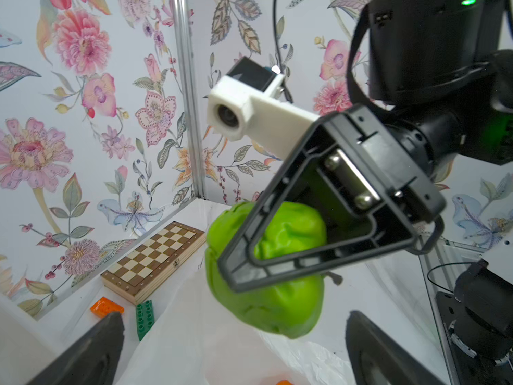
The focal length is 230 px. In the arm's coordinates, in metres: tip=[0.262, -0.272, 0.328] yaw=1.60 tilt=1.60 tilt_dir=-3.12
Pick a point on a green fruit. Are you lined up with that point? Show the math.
Green fruit: at (282, 308)
Going straight down, the gripper lands at: (233, 327)
Error right in the picture ≈ 0.021 m
Error up in the picture ≈ 0.006 m
Picture right, in the arm's axes = (cos(yaw), sin(yaw)) = (cos(1.60), sin(1.60)) = (-0.029, 1.000)
Picture up, in the arm's axes = (-sin(yaw), cos(yaw)) = (-1.000, -0.029)
Move = error right × picture right + error up × picture up = 0.021 × (-0.029, 1.000) + 0.006 × (-1.000, -0.029) = (-0.007, 0.021) m
Target = tip + move = (0.262, -0.272) + (-0.007, 0.021) = (0.255, -0.251) m
Distance to move = √((-0.007)² + 0.021²) = 0.022 m
Lined up (within 0.02 m)? 0.022 ≥ 0.02, so no
